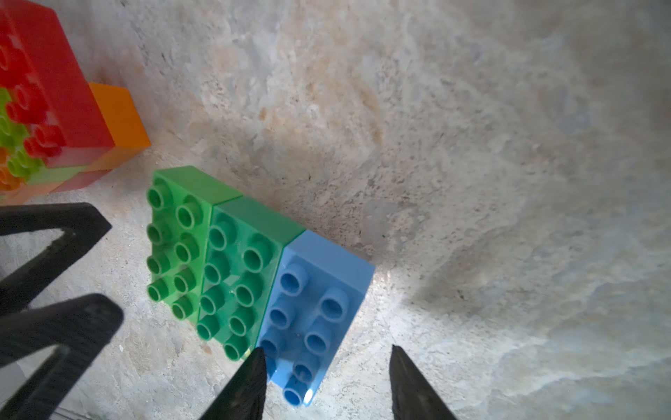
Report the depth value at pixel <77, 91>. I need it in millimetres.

121

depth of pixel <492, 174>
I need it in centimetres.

8.6

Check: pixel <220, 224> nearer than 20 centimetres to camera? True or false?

true

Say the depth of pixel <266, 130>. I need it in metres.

0.115

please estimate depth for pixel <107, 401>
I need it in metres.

0.311

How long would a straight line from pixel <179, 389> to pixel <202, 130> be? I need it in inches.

9.0

